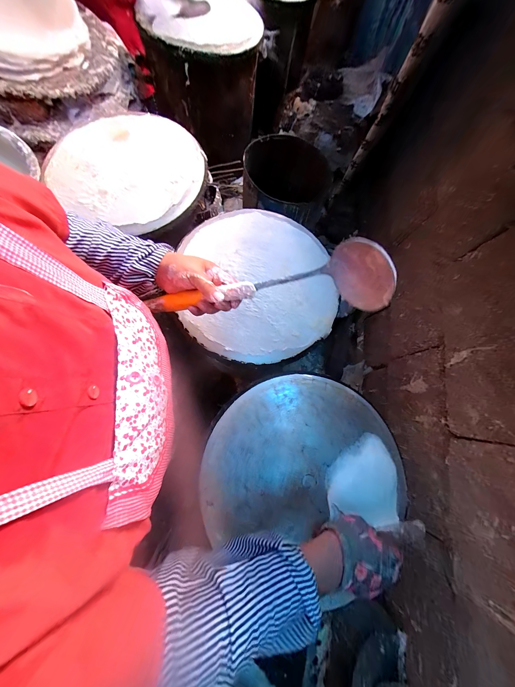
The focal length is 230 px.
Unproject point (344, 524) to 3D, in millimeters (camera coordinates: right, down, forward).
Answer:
(124, 256, 328)

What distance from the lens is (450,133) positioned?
0.621 m

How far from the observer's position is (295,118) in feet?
3.237

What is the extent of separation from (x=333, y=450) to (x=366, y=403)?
0.119 m

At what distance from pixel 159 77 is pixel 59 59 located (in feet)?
0.926

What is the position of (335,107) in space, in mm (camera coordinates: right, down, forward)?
(295, -887, 868)

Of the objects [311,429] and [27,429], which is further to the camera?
[311,429]

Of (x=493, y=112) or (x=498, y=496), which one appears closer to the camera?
(x=498, y=496)

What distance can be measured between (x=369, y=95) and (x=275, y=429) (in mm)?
1302

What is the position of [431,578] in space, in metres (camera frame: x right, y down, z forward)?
(0.333, 0.448, 0.440)

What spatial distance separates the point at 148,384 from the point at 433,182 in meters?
1.072

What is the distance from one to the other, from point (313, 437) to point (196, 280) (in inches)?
13.30

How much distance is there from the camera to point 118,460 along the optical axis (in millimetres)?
200

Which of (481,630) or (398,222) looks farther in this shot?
(398,222)

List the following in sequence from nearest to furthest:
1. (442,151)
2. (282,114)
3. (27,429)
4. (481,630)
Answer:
(27,429)
(481,630)
(442,151)
(282,114)

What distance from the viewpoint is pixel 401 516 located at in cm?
41.1

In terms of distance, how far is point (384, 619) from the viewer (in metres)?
0.496

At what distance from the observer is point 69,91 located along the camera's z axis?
0.673 m

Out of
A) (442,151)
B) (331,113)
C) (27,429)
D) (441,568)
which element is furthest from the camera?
(331,113)

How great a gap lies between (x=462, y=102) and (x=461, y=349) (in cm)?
57.8

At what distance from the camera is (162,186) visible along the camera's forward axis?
54.7cm

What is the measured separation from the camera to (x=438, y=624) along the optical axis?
414 millimetres

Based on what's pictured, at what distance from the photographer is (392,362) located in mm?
689
